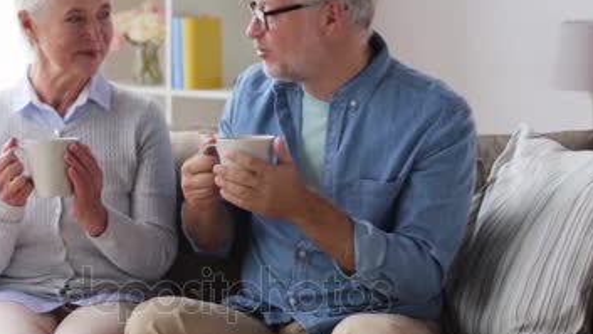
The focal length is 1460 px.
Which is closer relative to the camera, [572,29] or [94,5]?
[94,5]

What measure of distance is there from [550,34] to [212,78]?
1.01m

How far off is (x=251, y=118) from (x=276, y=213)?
339 mm

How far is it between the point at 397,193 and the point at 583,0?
1821mm

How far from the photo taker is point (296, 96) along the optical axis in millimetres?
2720

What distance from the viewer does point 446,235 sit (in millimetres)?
2559

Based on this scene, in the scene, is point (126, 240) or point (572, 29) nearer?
point (126, 240)

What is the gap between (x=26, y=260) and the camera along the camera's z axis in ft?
9.10

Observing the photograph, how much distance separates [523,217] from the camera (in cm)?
273

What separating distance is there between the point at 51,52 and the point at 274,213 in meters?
0.61

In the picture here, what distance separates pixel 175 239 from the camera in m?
2.79

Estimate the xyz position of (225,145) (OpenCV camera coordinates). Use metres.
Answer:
(-0.11, -0.04, 2.38)

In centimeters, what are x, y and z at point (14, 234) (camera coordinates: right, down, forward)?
(-52, 12, 267)

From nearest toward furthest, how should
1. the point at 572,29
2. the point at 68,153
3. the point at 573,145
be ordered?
the point at 68,153 → the point at 573,145 → the point at 572,29

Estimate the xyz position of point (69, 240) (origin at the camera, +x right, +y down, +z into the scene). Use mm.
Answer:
(-430, 140, 2758)

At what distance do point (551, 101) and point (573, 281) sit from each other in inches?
70.6

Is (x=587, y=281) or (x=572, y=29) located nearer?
(x=587, y=281)

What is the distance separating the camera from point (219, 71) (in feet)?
14.7

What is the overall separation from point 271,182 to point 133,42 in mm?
2191

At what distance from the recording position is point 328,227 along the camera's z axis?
2.47 metres

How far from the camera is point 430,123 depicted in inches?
102

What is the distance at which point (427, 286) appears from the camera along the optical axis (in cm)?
254

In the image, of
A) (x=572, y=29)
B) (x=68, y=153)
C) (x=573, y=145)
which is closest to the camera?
(x=68, y=153)
